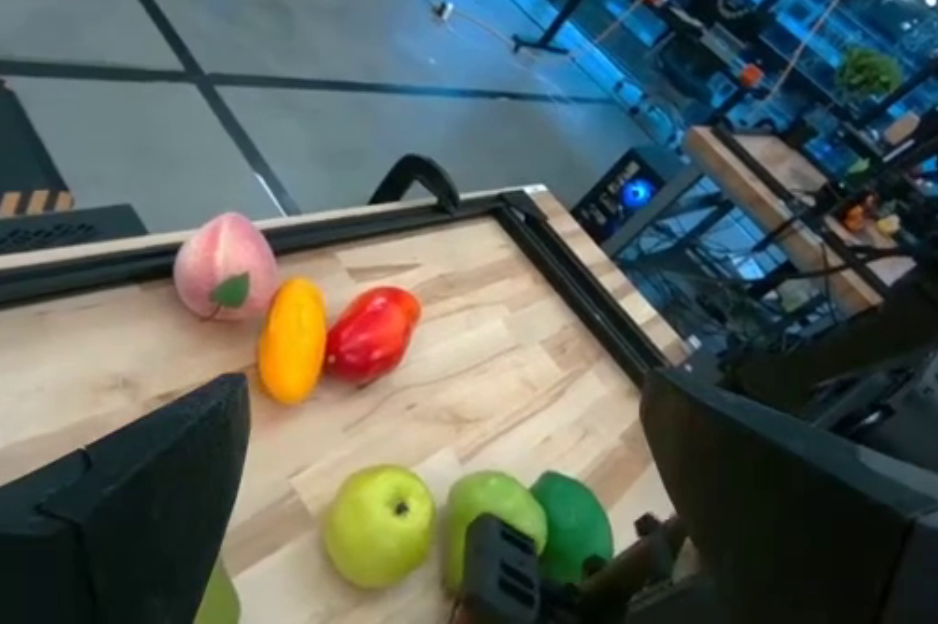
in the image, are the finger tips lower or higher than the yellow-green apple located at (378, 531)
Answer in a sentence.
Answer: The finger tips are higher in the image.
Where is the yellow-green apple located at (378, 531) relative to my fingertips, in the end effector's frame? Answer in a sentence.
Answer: In the end effector's own frame, reaching the yellow-green apple located at (378, 531) takes a move of 19 mm left, 212 mm down and 207 mm forward.
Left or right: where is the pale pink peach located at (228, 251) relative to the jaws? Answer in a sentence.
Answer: Horizontally, the pale pink peach located at (228, 251) is offset from the gripper to the left.
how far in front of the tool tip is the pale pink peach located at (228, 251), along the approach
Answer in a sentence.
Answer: Depth-wise, along the approach, the pale pink peach located at (228, 251) lies in front of the fingers by 332 mm.
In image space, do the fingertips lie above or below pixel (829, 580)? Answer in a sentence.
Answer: The fingertips appear above pixel (829, 580) in the picture.
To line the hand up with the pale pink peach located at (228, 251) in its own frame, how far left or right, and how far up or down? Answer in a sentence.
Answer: To center the pale pink peach located at (228, 251) on the tool axis, the gripper moves 131 mm left and 67 mm down.
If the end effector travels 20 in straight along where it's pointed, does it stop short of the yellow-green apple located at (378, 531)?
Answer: No
